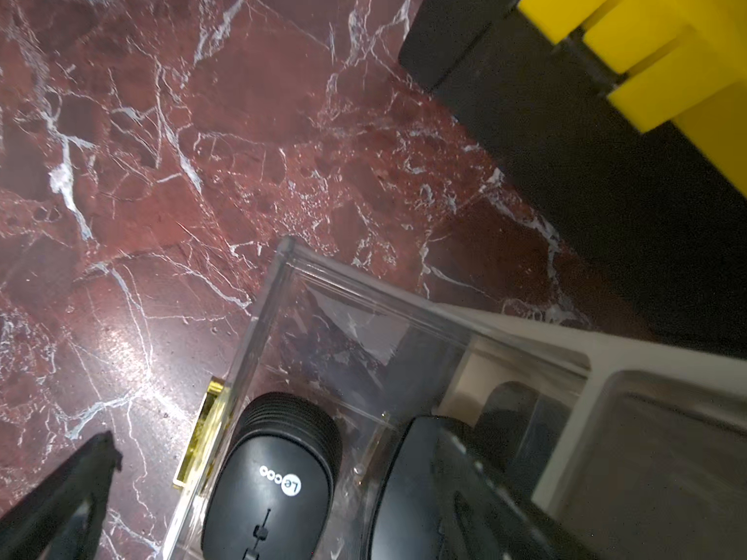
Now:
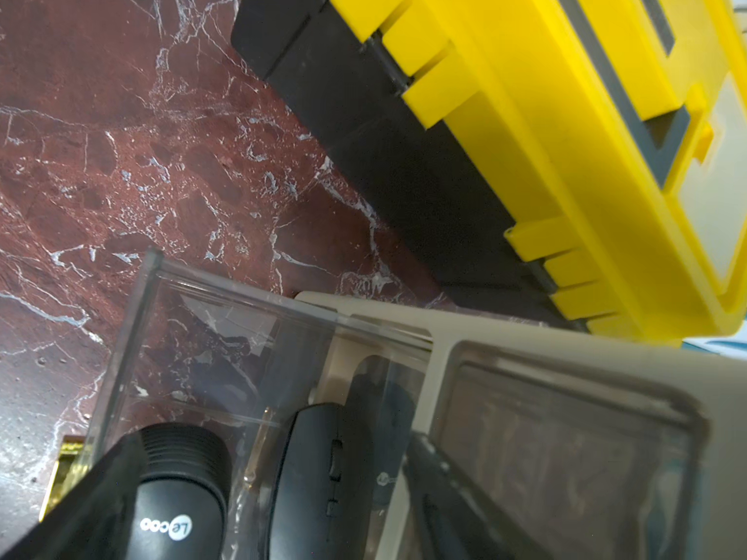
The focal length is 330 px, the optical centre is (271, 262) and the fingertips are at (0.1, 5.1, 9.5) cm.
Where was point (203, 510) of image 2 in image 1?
[312, 477]
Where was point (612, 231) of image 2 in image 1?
out of view
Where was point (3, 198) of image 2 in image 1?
[203, 200]
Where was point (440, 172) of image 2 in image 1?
[662, 186]
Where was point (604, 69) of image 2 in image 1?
out of view
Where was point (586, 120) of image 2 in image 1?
out of view
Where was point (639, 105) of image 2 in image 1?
out of view
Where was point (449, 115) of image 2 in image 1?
[680, 115]
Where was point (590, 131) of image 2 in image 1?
out of view
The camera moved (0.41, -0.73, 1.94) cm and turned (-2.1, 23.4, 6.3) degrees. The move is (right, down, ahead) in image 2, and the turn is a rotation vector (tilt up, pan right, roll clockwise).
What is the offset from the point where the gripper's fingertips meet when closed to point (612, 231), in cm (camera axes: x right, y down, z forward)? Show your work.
Same point in image 1: out of view, so can't triangulate
Estimated depth ~ 17.1 cm
Right of the camera = (x - centre x) * depth / focal length = (612 - 271) * 17.1 / 330 = 17.7 cm
Down from the camera = (y - centre y) * depth / focal length = (231 - 262) * 17.1 / 330 = -1.6 cm
From the fingertips = (right, down, depth) - fingertips = (17.7, -1.6, 17.1) - (0.1, 5.1, 9.5) = (17.6, -6.7, 7.6) cm
Between the fingers? no
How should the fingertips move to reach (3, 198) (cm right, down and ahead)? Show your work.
Same point in image 1: (203, 200)
Lens distortion: small, but non-square pixels can throw off triangulation
Estimated depth ~ 21.5 cm
Right of the camera ~ -17.5 cm
Down from the camera ~ -3.9 cm
From the fingertips = (right, down, depth) - fingertips = (-17.5, -3.9, 21.5) - (0.1, 5.1, 9.5) = (-17.6, -9.0, 12.0) cm
Between the fingers? no
